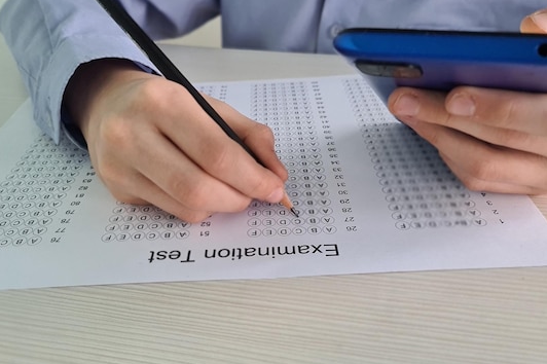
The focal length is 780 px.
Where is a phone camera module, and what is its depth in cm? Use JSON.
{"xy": [390, 69], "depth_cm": 30.5}
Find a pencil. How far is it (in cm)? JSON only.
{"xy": [151, 47], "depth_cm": 35.6}
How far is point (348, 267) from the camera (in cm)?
31.2
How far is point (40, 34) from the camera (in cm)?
45.4
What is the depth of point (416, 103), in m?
0.33
